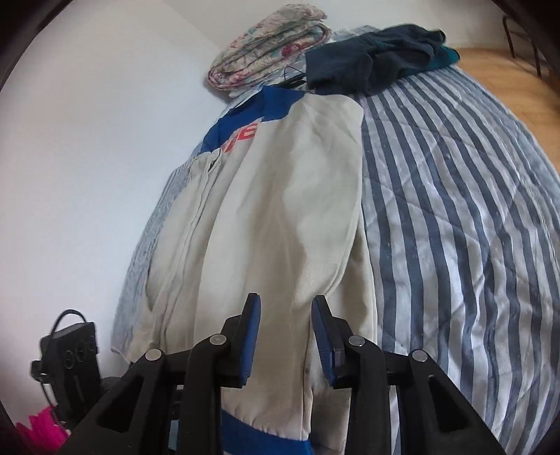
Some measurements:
- the point at (192, 361) compared to the striped bedspread at (455, 227), nearer: The point at (192, 361)
- range to the point at (398, 279): 16.0 cm
- camera-to-point at (314, 374) distance: 14.3 cm
